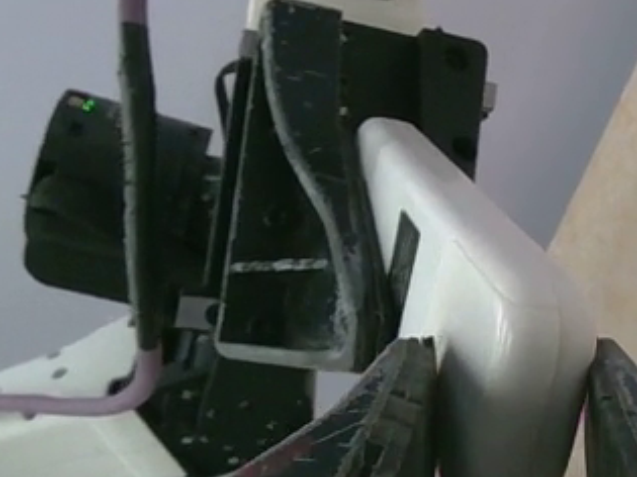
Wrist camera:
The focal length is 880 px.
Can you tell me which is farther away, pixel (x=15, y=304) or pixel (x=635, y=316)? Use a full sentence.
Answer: When pixel (x=15, y=304) and pixel (x=635, y=316) are compared by camera distance, the farther is pixel (x=15, y=304).
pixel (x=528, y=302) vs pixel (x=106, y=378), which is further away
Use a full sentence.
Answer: Measured from the camera, the farther of pixel (x=528, y=302) and pixel (x=106, y=378) is pixel (x=106, y=378).
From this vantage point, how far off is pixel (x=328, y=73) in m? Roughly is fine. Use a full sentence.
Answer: Pixel (x=328, y=73) has a depth from the camera of 0.24 meters.
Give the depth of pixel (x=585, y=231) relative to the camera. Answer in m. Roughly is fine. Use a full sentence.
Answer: The photo places pixel (x=585, y=231) at a depth of 0.64 meters.
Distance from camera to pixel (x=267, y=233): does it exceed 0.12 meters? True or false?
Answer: true
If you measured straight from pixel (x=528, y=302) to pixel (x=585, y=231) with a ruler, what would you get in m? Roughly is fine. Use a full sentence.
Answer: The 3D distance between pixel (x=528, y=302) and pixel (x=585, y=231) comes to 0.54 meters.
